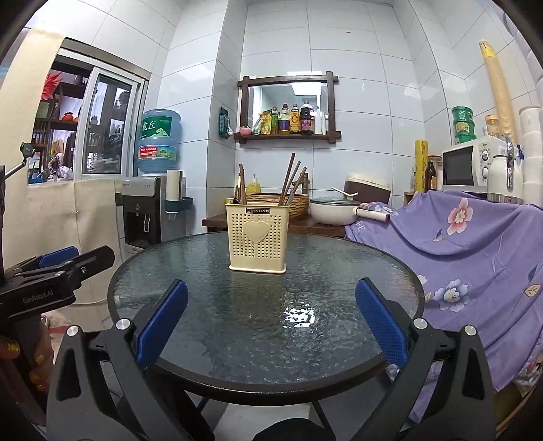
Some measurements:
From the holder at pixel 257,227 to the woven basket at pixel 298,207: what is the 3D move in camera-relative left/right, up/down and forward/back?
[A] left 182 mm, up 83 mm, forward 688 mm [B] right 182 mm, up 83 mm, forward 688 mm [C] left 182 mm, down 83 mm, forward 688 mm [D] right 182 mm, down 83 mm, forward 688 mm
B
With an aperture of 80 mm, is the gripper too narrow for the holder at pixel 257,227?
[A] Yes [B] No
A
